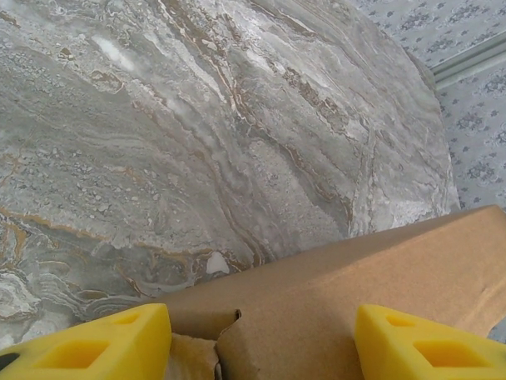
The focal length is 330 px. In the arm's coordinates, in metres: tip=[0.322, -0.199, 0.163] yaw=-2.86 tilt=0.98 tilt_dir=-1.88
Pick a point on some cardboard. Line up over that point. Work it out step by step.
Cardboard: at (447, 270)
Going straight down, the gripper lands at: (260, 323)
Offset right in the picture ≈ 0.107 m
Offset up in the picture ≈ 0.021 m
Picture right, in the arm's axes = (cos(yaw), sin(yaw)) = (cos(-2.86), sin(-2.86)) = (-0.961, -0.278)
Picture up, in the arm's axes = (-sin(yaw), cos(yaw)) = (0.278, -0.961)
Move = offset right * picture right + offset up * picture up = 0.107 * (-0.961, -0.278) + 0.021 * (0.278, -0.961) = (-0.097, -0.050) m
New position = tip + move = (0.322, -0.199) + (-0.097, -0.050) = (0.225, -0.249) m
Length of the move = sqrt((-0.097)^2 + (-0.050)^2) = 0.109 m
Lined up to begin with (within 0.02 m)? 0.109 >= 0.02, so no
